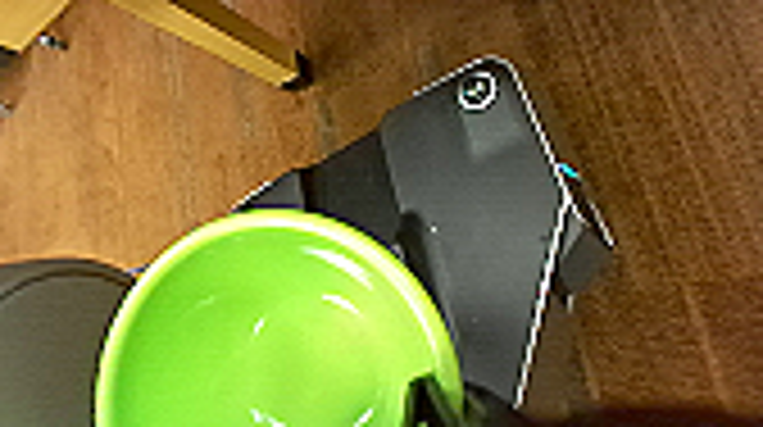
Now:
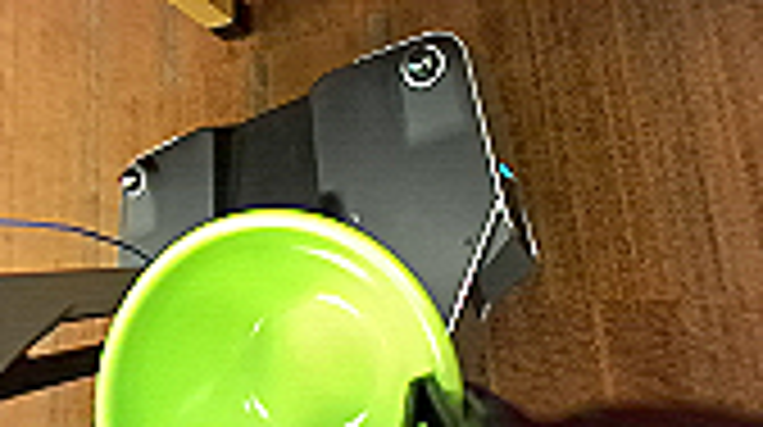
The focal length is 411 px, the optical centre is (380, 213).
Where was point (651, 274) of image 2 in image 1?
[742, 250]
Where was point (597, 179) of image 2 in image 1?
[666, 164]
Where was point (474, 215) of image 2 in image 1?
[543, 214]
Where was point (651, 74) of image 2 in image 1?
[706, 56]
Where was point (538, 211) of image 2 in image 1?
[609, 202]
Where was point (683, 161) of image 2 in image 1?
[755, 133]
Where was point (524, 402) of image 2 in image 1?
[624, 394]
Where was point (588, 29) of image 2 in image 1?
[632, 24]
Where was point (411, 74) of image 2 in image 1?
[466, 99]
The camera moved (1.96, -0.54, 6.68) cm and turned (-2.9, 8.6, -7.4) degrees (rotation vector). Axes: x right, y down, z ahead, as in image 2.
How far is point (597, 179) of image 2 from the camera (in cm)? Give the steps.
Match in image 1: (666, 164)
Lens distortion: small
Corrected for the turn = (666, 164) rotated by (2.9, -8.6, 7.4) degrees = (588, 178)
Shift in x = 588 - 597 = -9 px, too small to triangulate
Depth ≈ 68.3 cm
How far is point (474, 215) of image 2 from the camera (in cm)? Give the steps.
Match in image 1: (543, 214)
Lens distortion: small
Corrected for the turn = (543, 214) rotated by (2.9, -8.6, 7.4) degrees = (475, 210)
Shift in y = 210 - 215 = -5 px, too small to triangulate
Depth ≈ 45.7 cm
